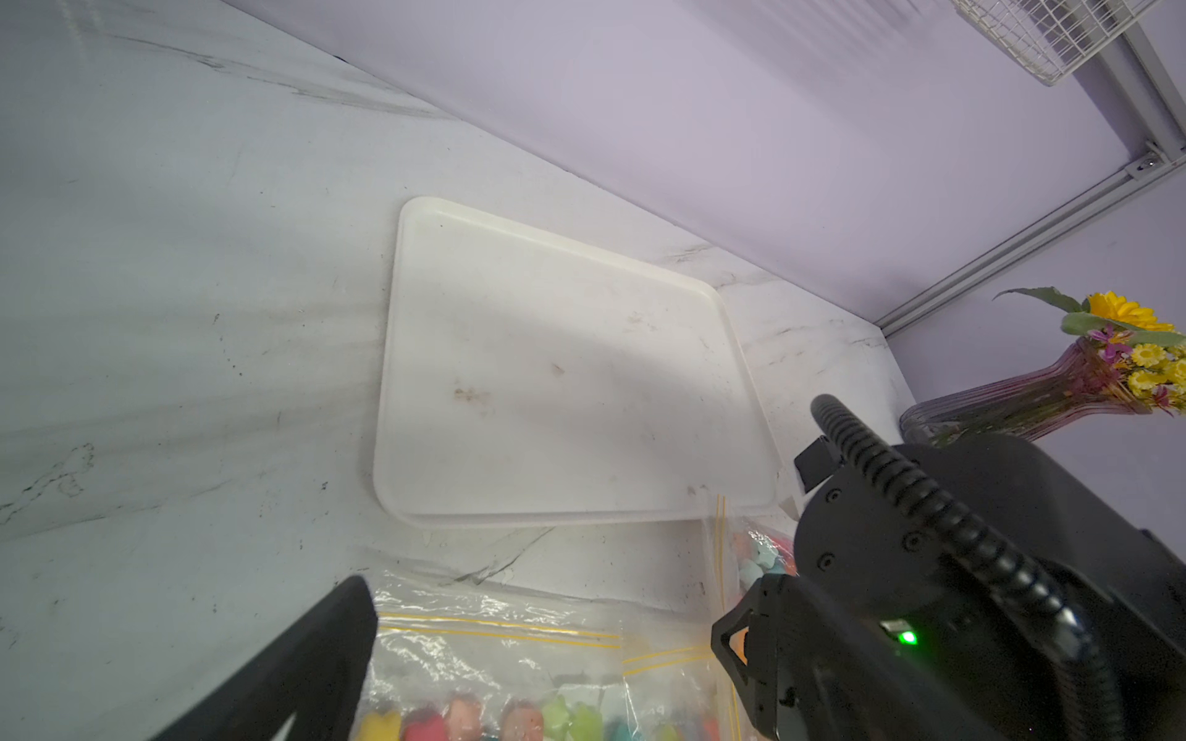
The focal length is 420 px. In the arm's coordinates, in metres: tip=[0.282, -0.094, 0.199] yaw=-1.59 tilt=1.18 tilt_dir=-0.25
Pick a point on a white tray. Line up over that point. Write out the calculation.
White tray: at (570, 405)
Spot straight below the gripper: (424, 661)
Offset right in the image: about 0.079 m
Offset up in the image: about 0.167 m
Image right, in the arm's axes = (cos(yaw), sin(yaw)) = (cos(-1.59), sin(-1.59)) = (-0.019, -1.000)
Image up, in the arm's axes = (-sin(yaw), cos(yaw)) = (1.000, -0.019)
Move = offset right * image right + offset up * image up = 0.079 * (-0.019, -1.000) + 0.167 * (1.000, -0.019) = (0.165, -0.082) m
New position = tip + move = (0.282, -0.094) + (0.165, -0.082) = (0.447, -0.176) m
Distance to move = sqrt(0.165^2 + (-0.082)^2) = 0.184 m
Lined up to begin with (within 0.02 m)? 0.184 >= 0.02, so no
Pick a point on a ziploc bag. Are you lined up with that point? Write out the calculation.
Ziploc bag: at (492, 662)
Spot straight below the gripper: (424, 661)
Offset right in the image: about 0.036 m
Offset up in the image: about 0.001 m
Image right, in the arm's axes = (cos(yaw), sin(yaw)) = (cos(-1.59), sin(-1.59)) = (-0.019, -1.000)
Image up, in the arm's axes = (-sin(yaw), cos(yaw)) = (1.000, -0.019)
Move = offset right * image right + offset up * image up = 0.036 * (-0.019, -1.000) + 0.001 * (1.000, -0.019) = (0.000, -0.036) m
New position = tip + move = (0.282, -0.094) + (0.000, -0.036) = (0.282, -0.130) m
Distance to move = sqrt(0.000^2 + (-0.036)^2) = 0.036 m
Lined up (within 0.02 m)? 0.036 >= 0.02, so no
